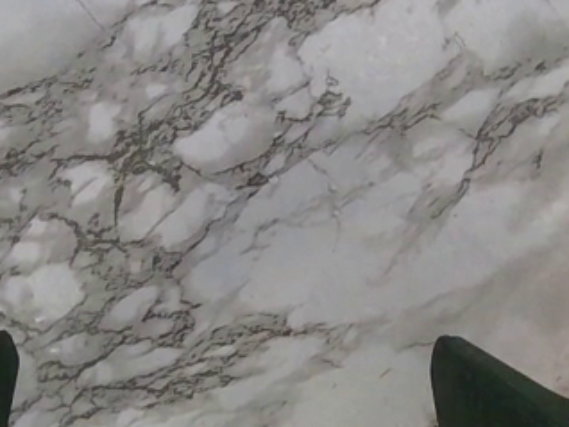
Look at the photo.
(1) Distance, the point at (58, 301) to the point at (355, 413) in cm? Write numbers in words.
Solution: thirteen centimetres
(2) Checking: how far is the point at (543, 338) from my camera right now in cm? Write numbers in words.
Solution: twenty-nine centimetres
(3) Give the depth of the point at (355, 413) relative to the camera. Use cm. Write numbers in words.
Solution: twenty-eight centimetres
(4) Range to the point at (417, 324) in cm? Write numbers in words.
Solution: twenty-eight centimetres
(5) Compute the depth of the point at (278, 127) in camera coordinates. Use cm. Write numbers in words.
Solution: twenty-eight centimetres
